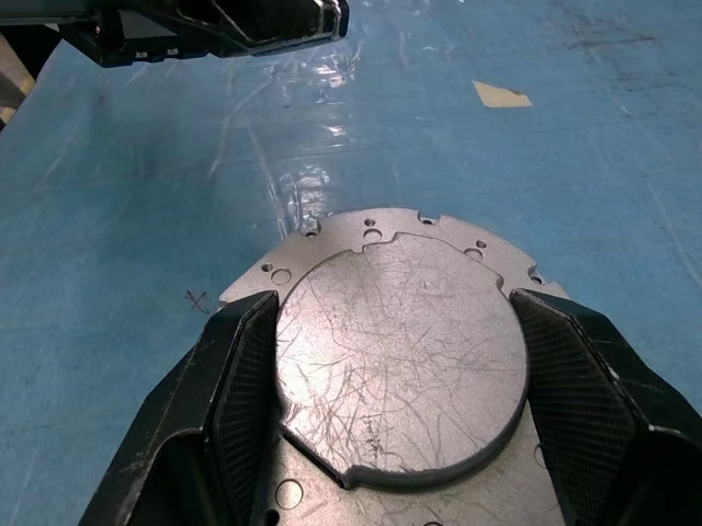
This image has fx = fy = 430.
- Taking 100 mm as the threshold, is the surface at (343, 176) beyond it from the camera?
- yes
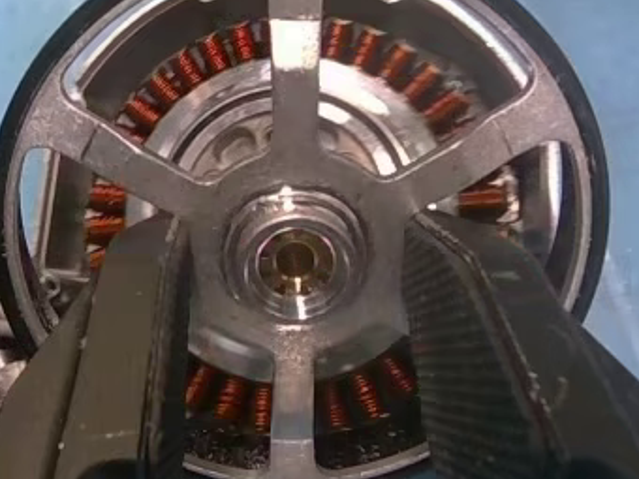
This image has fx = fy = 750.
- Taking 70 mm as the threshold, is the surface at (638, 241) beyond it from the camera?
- yes
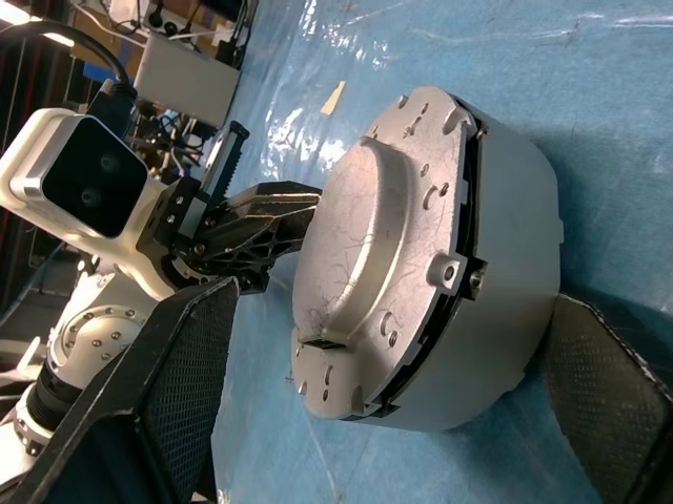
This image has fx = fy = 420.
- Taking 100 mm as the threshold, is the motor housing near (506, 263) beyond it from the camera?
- no
